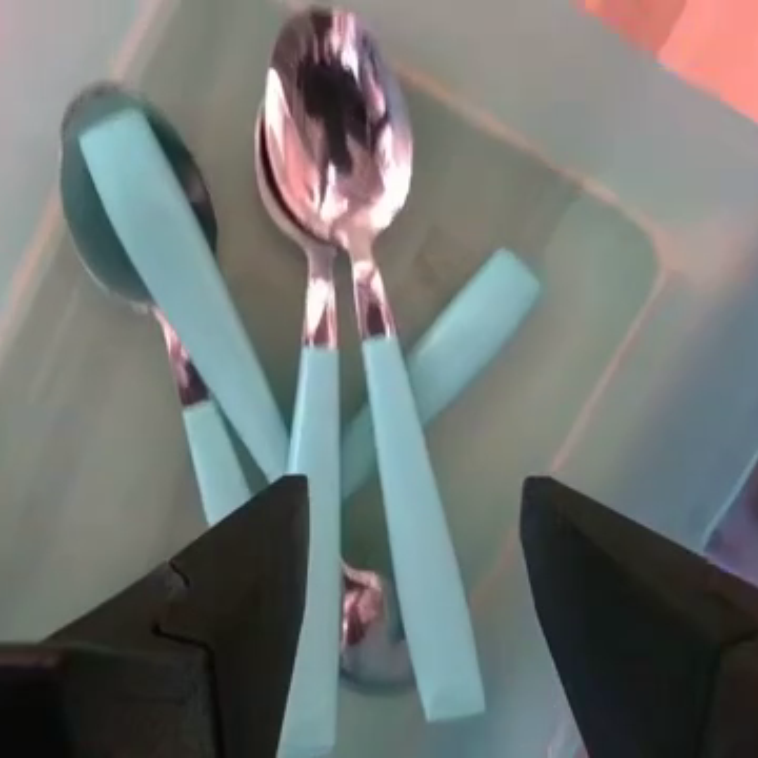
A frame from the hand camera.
The grey-teal handle at 479,323 is the goal: which vertical direction on screen gets the blue handle at 430,592 there?
A) down
B) up
Answer:
B) up
Should the gripper translate right or left in the image frame to decrease separation from the grey-teal handle at 479,323?
A) left
B) right
Answer:
B) right
